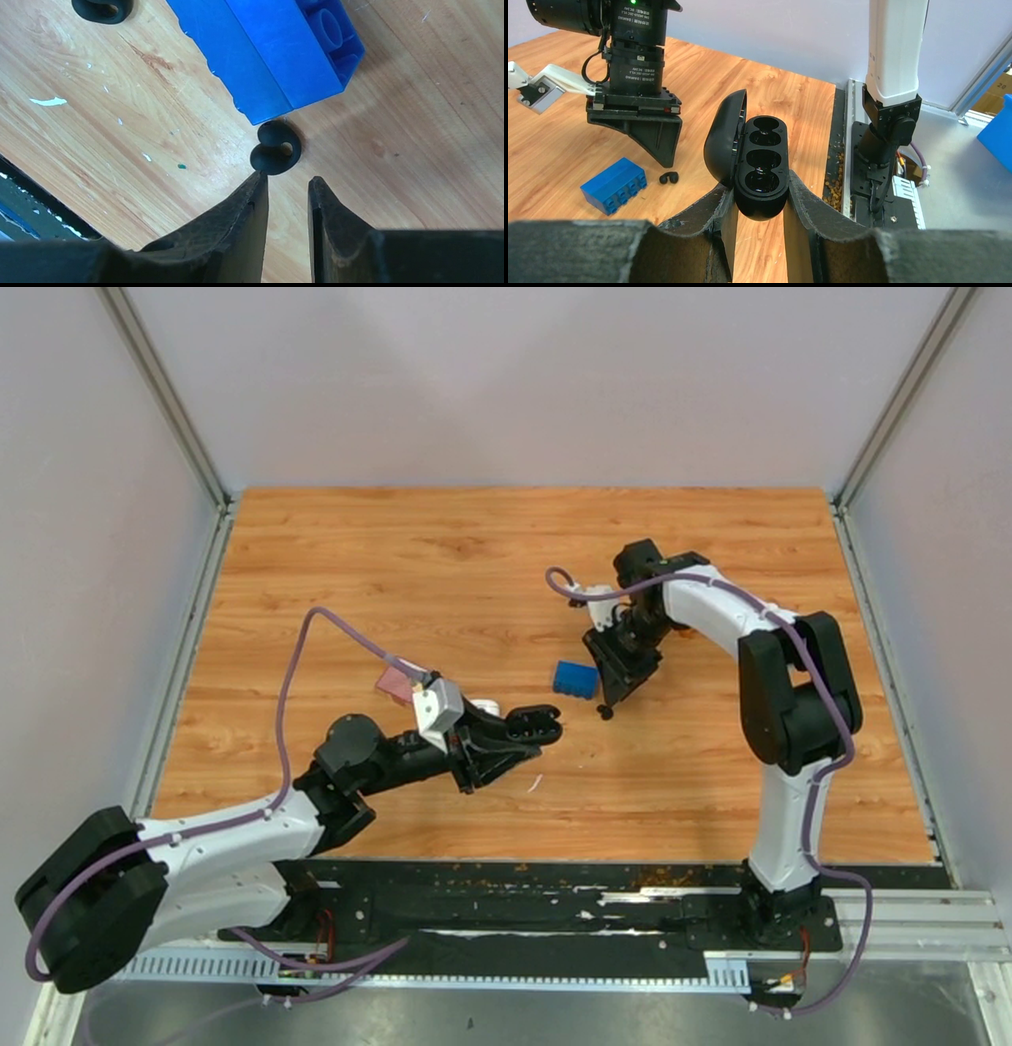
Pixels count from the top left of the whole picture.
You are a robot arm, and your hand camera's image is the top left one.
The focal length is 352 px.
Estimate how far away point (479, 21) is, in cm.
11.1
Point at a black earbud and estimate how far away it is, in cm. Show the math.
Pixel: (276, 147)
Endpoints: (269, 174), (286, 124)
Size in pixels = sqrt((286 - 269)^2 + (174 - 124)^2) = 53 px
Physical size: about 2.5 cm
Distance from the camera = focal length * physical size / size in pixels = 352 * 2.5 / 53 = 16.6 cm
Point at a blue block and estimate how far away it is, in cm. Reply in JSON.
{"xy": [260, 33], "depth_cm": 10.4}
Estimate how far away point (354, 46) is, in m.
0.126
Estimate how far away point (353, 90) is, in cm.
14.1
